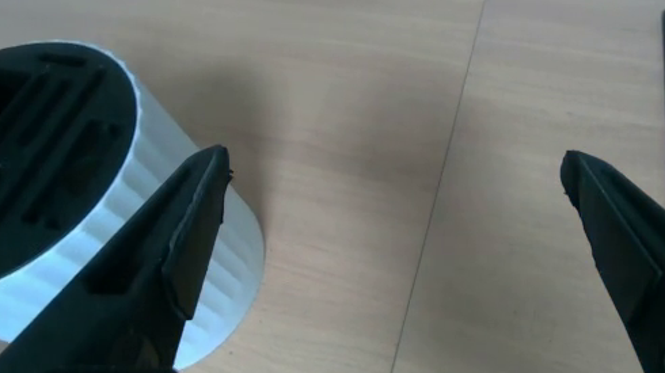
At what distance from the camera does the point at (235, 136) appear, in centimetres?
46.2
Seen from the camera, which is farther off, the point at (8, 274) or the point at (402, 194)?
point at (402, 194)
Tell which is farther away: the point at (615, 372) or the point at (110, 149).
point at (615, 372)
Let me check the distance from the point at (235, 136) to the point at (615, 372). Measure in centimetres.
38.5
